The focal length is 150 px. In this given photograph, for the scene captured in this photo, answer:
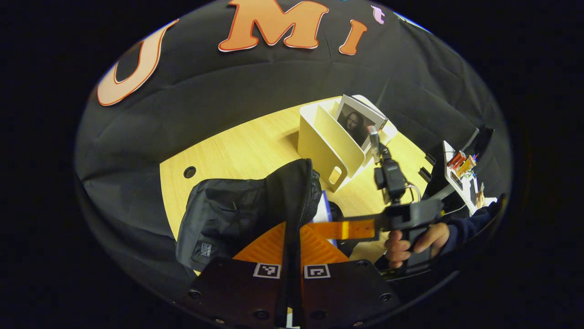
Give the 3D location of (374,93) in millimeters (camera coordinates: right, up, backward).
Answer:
(690, 685, -902)

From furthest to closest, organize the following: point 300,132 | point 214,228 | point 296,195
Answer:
1. point 300,132
2. point 214,228
3. point 296,195

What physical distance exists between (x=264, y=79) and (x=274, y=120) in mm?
245

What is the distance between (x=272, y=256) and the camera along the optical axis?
82 mm

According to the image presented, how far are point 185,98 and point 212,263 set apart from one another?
0.535m

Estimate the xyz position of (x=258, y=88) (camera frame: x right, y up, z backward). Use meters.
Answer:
(-0.130, 0.361, -0.495)

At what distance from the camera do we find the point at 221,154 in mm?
546

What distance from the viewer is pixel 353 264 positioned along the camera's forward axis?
0.064 m

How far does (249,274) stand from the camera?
57 mm

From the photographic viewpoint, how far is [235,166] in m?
0.515

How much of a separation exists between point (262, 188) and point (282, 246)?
10.82 inches

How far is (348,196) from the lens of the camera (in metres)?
0.462

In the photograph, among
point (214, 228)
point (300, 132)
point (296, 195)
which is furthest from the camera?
point (300, 132)

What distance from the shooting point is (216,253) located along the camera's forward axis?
0.855ft

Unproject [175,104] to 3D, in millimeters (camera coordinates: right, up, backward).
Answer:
(-393, 244, -336)

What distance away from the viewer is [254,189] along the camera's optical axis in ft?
1.184

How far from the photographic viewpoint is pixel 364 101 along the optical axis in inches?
19.34

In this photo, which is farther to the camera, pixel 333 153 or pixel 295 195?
pixel 333 153

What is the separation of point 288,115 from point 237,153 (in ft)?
1.130

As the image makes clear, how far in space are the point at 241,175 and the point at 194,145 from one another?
320 millimetres

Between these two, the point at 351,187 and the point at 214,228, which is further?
the point at 351,187

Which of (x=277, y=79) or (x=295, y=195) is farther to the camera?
(x=277, y=79)

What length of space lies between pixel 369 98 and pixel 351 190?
96.0cm
